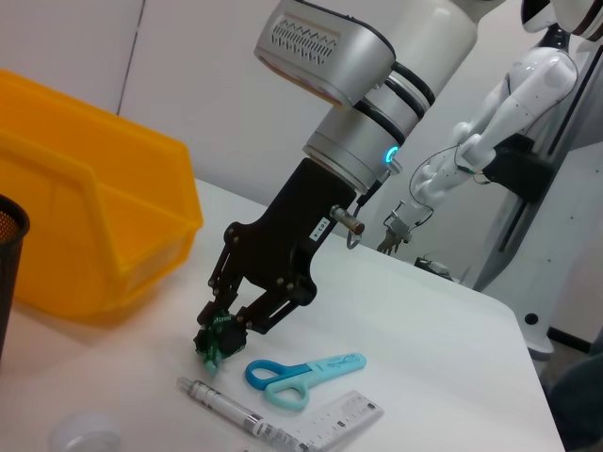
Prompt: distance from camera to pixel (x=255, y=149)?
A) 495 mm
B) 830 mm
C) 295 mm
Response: B) 830 mm

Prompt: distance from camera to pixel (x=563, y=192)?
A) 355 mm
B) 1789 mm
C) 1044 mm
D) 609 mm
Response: B) 1789 mm

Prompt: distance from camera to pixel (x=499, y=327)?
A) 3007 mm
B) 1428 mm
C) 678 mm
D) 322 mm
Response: C) 678 mm

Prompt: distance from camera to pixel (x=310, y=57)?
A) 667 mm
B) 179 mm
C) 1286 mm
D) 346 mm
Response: D) 346 mm

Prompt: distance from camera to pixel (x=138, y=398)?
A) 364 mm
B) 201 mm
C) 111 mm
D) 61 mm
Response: A) 364 mm

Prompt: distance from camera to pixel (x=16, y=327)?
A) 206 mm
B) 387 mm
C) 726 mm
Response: B) 387 mm

